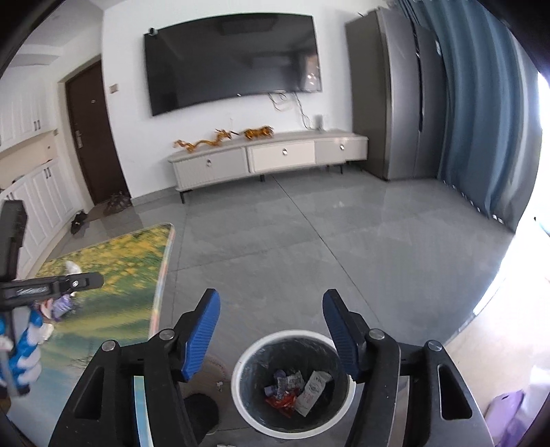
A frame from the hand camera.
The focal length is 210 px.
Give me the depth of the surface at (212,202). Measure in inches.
64.9

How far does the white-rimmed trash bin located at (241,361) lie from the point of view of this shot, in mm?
395

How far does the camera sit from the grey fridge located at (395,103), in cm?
127.2

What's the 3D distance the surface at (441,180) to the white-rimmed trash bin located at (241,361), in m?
2.578

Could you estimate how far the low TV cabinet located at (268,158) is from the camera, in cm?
167.6

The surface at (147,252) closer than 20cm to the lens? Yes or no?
no

